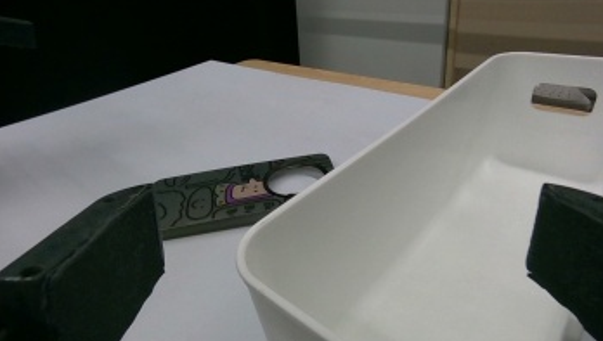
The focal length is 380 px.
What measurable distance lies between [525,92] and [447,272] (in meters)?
0.16

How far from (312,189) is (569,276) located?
0.321 ft

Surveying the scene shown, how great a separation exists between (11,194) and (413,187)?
0.38 m

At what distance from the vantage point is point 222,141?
0.43 metres

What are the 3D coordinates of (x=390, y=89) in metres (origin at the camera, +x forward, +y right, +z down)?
(0.570, 0.136, -0.124)

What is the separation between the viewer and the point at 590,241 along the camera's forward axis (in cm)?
6.5

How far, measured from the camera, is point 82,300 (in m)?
0.06

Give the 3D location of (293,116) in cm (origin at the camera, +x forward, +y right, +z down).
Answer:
(46.9, -0.9, -6.7)

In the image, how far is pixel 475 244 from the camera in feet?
0.80

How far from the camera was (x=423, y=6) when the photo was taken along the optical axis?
1458 millimetres

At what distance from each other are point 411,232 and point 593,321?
0.18 m

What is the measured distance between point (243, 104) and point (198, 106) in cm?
6.8

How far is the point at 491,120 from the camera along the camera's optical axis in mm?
301

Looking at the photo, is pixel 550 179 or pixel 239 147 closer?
pixel 550 179

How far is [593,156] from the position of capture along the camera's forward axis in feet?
0.91

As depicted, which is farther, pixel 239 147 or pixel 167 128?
pixel 167 128

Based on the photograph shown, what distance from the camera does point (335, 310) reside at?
0.638 ft

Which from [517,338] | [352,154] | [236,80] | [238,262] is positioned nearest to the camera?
[238,262]

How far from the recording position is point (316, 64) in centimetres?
193.6

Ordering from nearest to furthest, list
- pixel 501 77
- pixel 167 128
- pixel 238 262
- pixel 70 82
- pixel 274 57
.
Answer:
pixel 238 262 → pixel 501 77 → pixel 167 128 → pixel 70 82 → pixel 274 57

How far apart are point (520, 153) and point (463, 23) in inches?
51.18

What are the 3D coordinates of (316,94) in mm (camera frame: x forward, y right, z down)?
(530, 21, -107)

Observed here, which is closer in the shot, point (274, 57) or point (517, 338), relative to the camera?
point (517, 338)
